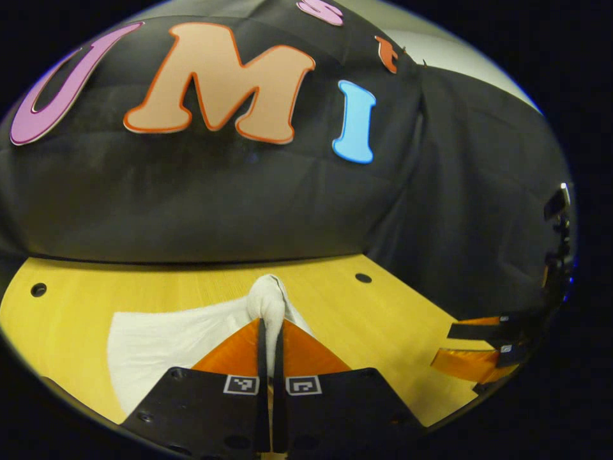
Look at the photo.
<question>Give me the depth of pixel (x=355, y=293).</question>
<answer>45.3 cm.</answer>
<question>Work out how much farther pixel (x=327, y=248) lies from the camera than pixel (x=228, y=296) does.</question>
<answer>20.1 cm.</answer>
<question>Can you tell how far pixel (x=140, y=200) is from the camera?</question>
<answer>27.0 cm.</answer>
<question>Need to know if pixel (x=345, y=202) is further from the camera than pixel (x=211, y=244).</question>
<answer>Yes.</answer>
